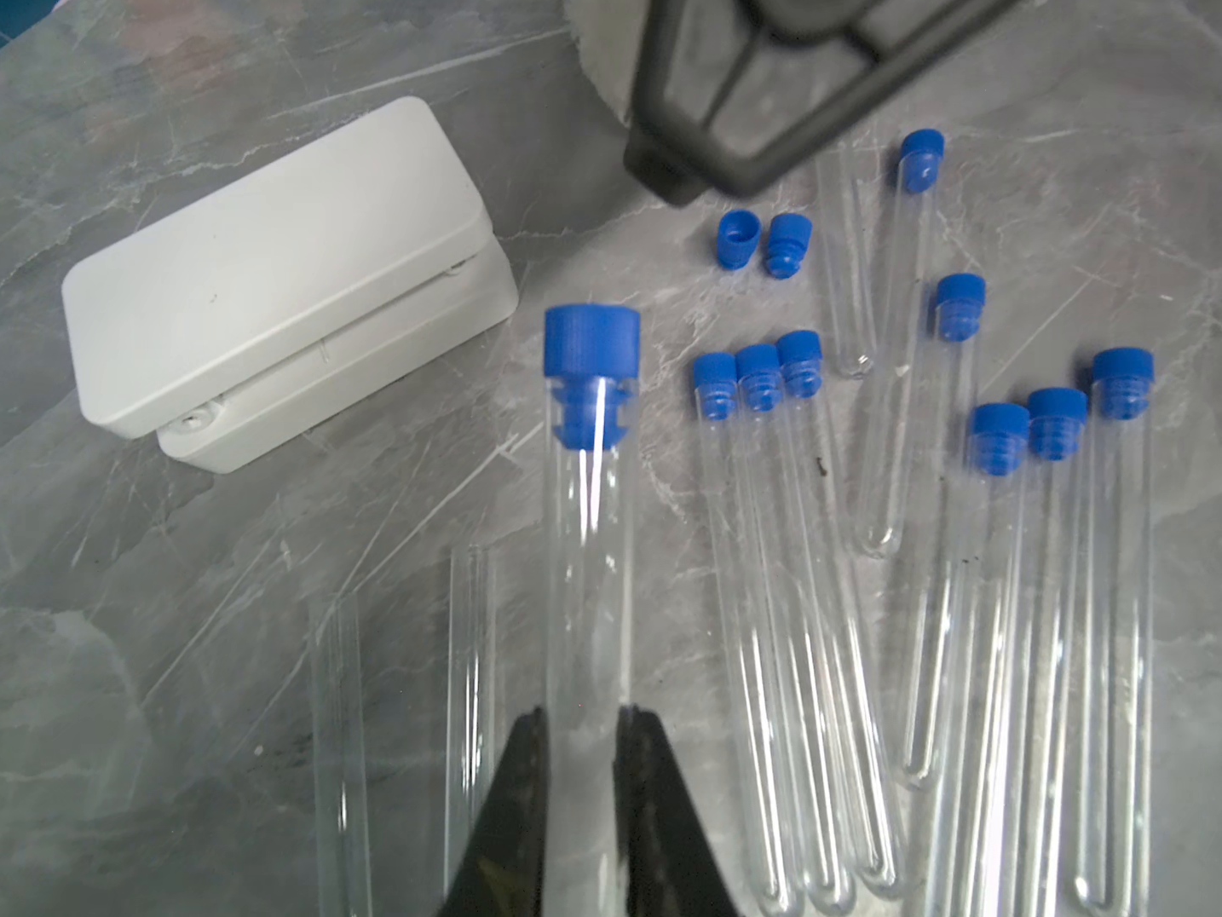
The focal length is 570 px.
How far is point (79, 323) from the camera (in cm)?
18.9
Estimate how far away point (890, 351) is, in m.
0.213
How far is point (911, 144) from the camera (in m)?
0.231
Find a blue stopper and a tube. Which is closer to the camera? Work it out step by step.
Blue stopper: pixel (792, 228), depth: about 22.1 cm
Tube: pixel (1116, 594), depth: about 17.9 cm
Compare the depths: 17.9 < 22.1
Closer to the camera: tube
